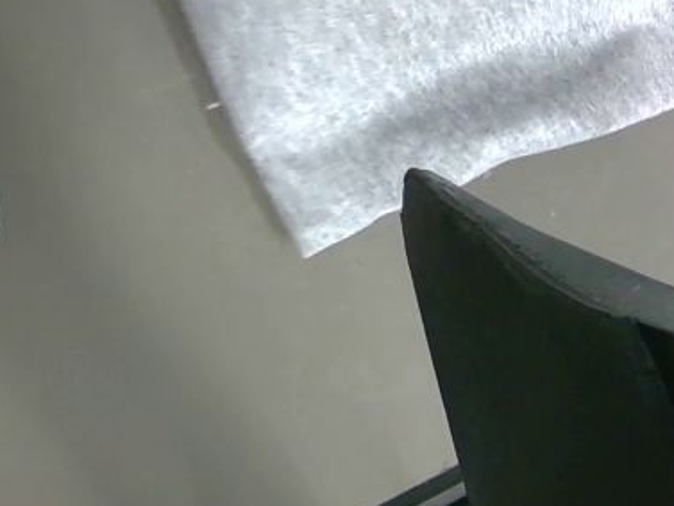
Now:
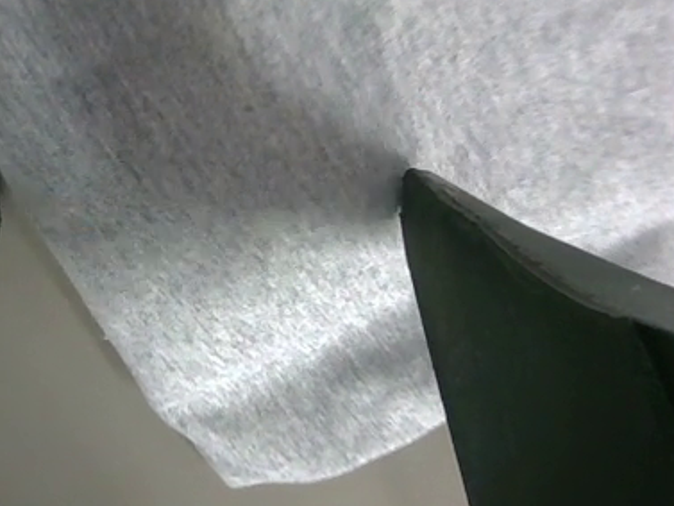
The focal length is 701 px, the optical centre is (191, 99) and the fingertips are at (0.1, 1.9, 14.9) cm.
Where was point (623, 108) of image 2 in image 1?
out of view
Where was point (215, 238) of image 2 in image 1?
out of view
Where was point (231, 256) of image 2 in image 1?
out of view
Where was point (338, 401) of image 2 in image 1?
[384, 151]
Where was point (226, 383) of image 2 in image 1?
[299, 127]
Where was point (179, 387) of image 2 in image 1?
[265, 117]
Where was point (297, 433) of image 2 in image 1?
[354, 174]
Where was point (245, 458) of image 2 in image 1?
[314, 193]
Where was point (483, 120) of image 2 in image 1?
out of view
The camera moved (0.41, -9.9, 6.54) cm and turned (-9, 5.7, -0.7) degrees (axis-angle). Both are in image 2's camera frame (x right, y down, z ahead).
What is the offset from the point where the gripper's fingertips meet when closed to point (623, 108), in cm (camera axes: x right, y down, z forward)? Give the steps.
Same point in image 1: out of view, so can't triangulate
Depth by eye ≈ 16.0 cm
Right of the camera = (x - centre x) * depth / focal length = (623 - 191) * 16.0 / 701 = 9.9 cm
Down from the camera = (y - centre y) * depth / focal length = (108 - 99) * 16.0 / 701 = 0.2 cm
Offset = (right, down, depth) - fingertips = (9.9, 0.2, 16.0) - (0.1, 1.9, 14.9) = (9.8, -1.7, 1.1) cm
Between the fingers? no
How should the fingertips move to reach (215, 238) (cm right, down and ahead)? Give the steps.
Same point in image 1: out of view, so can't triangulate
Depth by eye ≈ 13.7 cm
Right of the camera = (x - centre x) * depth / focal length = (215 - 191) * 13.7 / 701 = 0.5 cm
Down from the camera = (y - centre y) * depth / focal length = (238 - 99) * 13.7 / 701 = 2.7 cm
Offset = (right, down, depth) - fingertips = (0.5, 2.7, 13.7) - (0.1, 1.9, 14.9) = (0.4, 0.8, -1.2) cm
Between the fingers? yes
